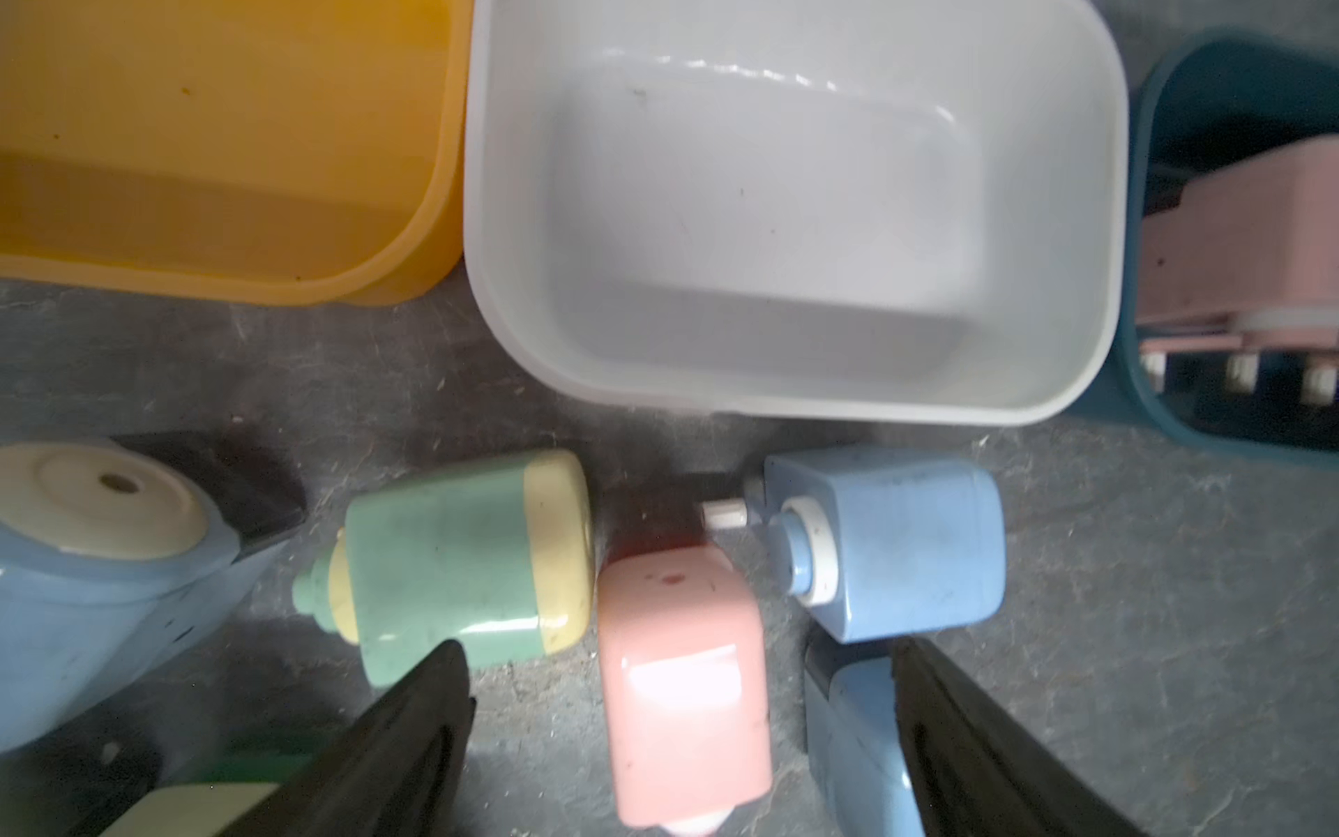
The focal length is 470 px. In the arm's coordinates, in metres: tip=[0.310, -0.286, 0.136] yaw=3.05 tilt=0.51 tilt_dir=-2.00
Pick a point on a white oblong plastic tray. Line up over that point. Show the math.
White oblong plastic tray: pixel (797, 204)
Where the gripper would land: (635, 554)
Offset right in the picture ≈ 0.082 m
Offset up in the picture ≈ 0.143 m
Picture right, in the arm's axes = (cos(yaw), sin(yaw)) = (cos(3.05), sin(3.05)) = (-0.996, 0.091)
Picture up, in the arm's axes = (-sin(yaw), cos(yaw)) = (-0.091, -0.996)
Move = offset right * picture right + offset up * picture up = 0.082 * (-0.996, 0.091) + 0.143 * (-0.091, -0.996) = (-0.095, -0.135) m
Goal = tip + move = (0.310, -0.286) + (-0.095, -0.135) = (0.215, -0.421) m
Distance to move = sqrt((-0.095)^2 + (-0.135)^2) = 0.165 m
Lined up before moving (within 0.02 m)? 0.165 >= 0.02, so no
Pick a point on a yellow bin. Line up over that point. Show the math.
Yellow bin: pixel (234, 149)
Where the gripper would land: (635, 554)
Offset right in the picture ≈ -0.158 m
Offset up in the picture ≈ 0.148 m
Picture right, in the arm's axes = (cos(yaw), sin(yaw)) = (cos(3.05), sin(3.05)) = (-0.996, 0.091)
Picture up, in the arm's axes = (-sin(yaw), cos(yaw)) = (-0.091, -0.996)
Move = offset right * picture right + offset up * picture up = -0.158 * (-0.996, 0.091) + 0.148 * (-0.091, -0.996) = (0.144, -0.162) m
Goal = tip + move = (0.310, -0.286) + (0.144, -0.162) = (0.454, -0.448) m
Distance to move = sqrt(0.144^2 + (-0.162)^2) = 0.217 m
Lined up before moving (within 0.02 m)? 0.217 >= 0.02, so no
